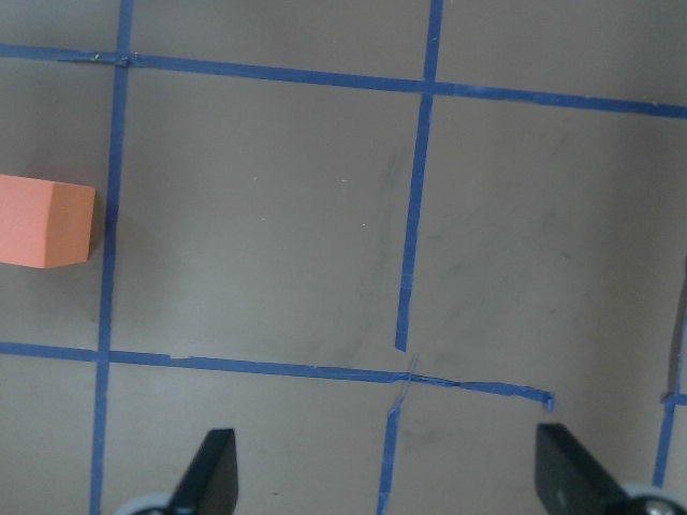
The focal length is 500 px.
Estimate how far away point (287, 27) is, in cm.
39.1
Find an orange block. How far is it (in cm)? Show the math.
Position in the image: (46, 215)
Edge pixels: (38, 267), (48, 180)
Size in pixels = √((48 - 38)² + (267 - 180)²) = 88 px
Real size ≈ 6.1 cm
Distance from the camera = focal length · real size / size in pixels = 500 · 6.1 / 88 = 34.7 cm
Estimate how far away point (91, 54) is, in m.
0.39
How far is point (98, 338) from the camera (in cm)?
41.1
